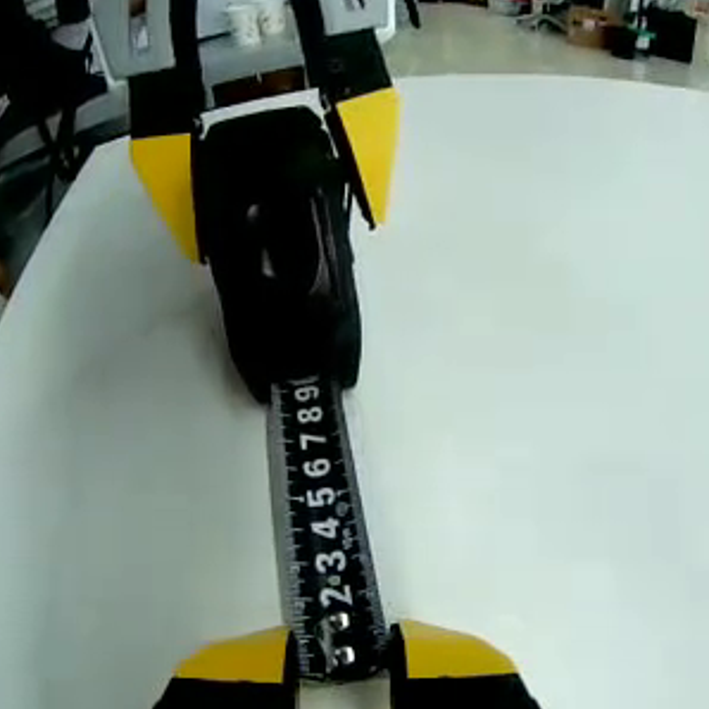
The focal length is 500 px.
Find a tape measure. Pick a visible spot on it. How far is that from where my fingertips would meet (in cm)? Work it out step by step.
Where the fingertips would meet: pixel (364, 621), depth ~ 12.5 cm
Tape measure: pixel (339, 624), depth ~ 11.3 cm
Forward = object depth - fingertip depth = 11.3 - 12.5 = -1.2 cm
Right of the fingertips ~ -0.7 cm
Down from the fingertips ~ -0.5 cm
Total distance = sqrt(forward**2 + right**2 + down**2) = sqrt((-1.2)**2 + (-0.7)**2 + (-0.5)**2) = 1.5 cm
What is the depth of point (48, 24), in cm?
70.2
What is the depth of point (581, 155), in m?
0.296
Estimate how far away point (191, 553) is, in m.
0.148
